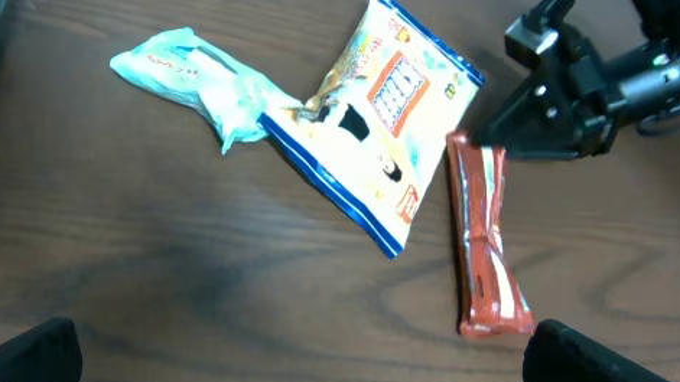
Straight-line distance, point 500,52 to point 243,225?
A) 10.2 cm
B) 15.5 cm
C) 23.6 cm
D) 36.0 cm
D)
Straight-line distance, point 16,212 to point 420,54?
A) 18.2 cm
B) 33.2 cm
B)
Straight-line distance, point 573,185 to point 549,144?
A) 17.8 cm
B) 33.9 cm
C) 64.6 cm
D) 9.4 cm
D)
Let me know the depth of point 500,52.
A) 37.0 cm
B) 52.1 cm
B)
